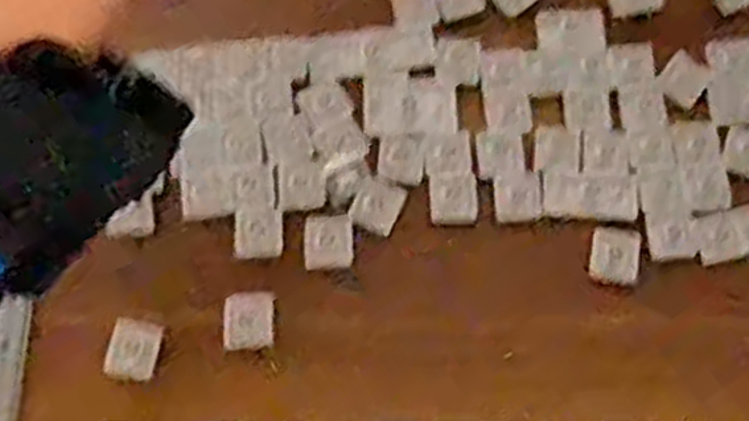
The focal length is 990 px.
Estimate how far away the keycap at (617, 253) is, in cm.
37.5
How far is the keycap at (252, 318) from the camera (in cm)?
36.4
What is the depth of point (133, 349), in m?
0.36
